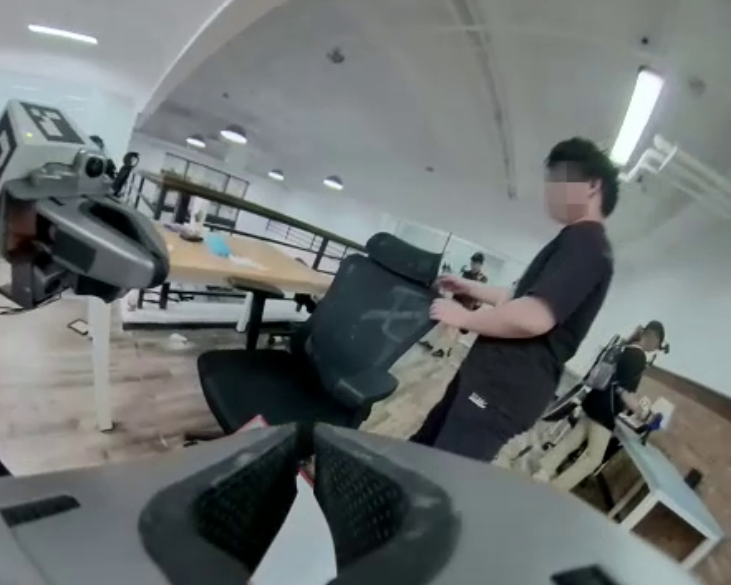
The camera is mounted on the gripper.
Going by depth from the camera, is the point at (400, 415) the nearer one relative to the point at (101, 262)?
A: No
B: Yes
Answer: A: No
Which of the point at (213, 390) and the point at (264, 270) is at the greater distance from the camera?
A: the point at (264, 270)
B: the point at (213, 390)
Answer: A: the point at (264, 270)
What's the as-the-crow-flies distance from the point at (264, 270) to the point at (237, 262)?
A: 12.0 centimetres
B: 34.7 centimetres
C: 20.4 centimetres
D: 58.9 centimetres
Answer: A: 12.0 centimetres
